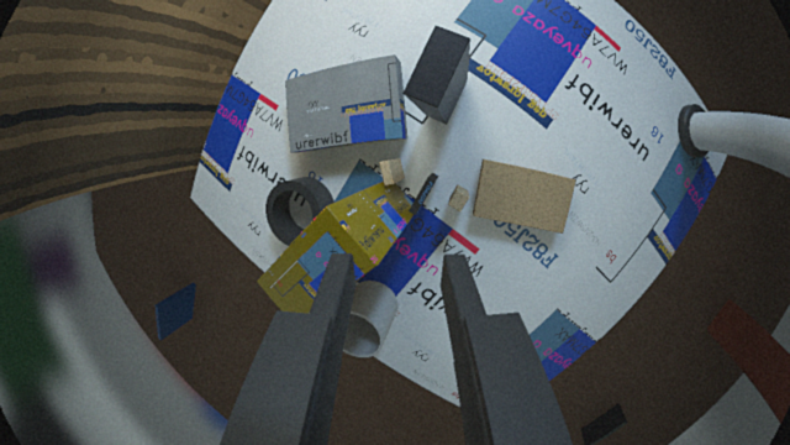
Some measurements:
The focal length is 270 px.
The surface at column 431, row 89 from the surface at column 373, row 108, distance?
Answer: 147 mm
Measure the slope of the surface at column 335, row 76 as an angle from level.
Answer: 0°
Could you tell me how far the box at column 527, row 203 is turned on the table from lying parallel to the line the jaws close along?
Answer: 7°
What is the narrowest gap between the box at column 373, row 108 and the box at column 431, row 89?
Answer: 28 mm
